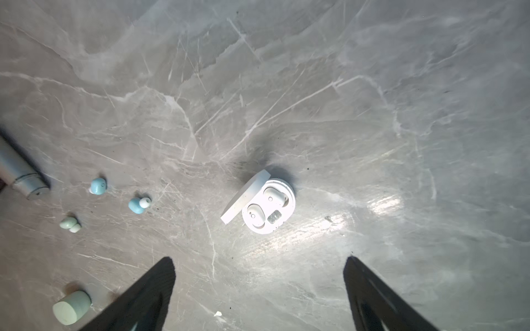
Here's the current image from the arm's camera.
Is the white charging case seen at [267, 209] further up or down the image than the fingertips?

Up

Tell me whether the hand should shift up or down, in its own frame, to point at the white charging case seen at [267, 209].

Down

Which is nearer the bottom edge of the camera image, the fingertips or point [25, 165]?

The fingertips

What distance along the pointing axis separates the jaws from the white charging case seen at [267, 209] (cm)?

Around 7.7 centimeters

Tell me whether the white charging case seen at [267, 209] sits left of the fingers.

No

